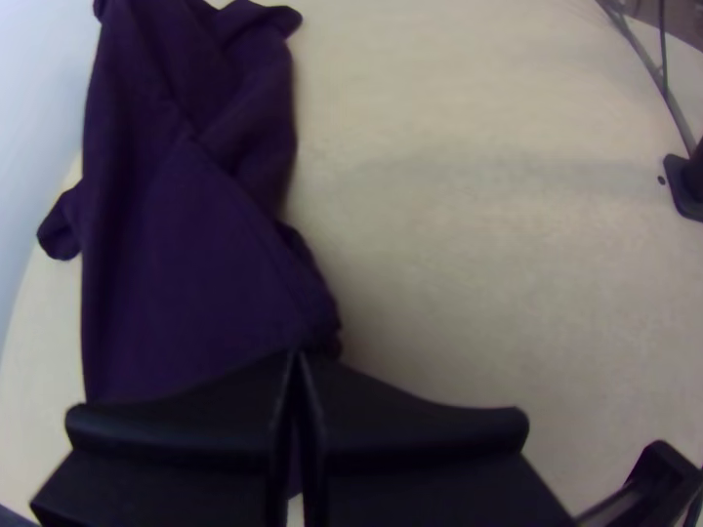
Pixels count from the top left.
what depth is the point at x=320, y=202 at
The z-distance from the camera to the point at x=320, y=202 is 20.6 cm.
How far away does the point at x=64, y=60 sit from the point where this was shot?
The estimated depth of the point at x=64, y=60 from the camera is 39.6 cm.
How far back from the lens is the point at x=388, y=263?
The distance between the lens and the point at x=388, y=263 is 17.9 cm.
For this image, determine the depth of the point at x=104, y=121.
From the viewpoint of this photo, the point at x=104, y=121 is 18.8 cm away.
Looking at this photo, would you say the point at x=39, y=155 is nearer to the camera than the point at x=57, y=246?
no
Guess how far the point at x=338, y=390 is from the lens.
Along the camera's viewing axis, the point at x=338, y=390 is 6.3 cm out.
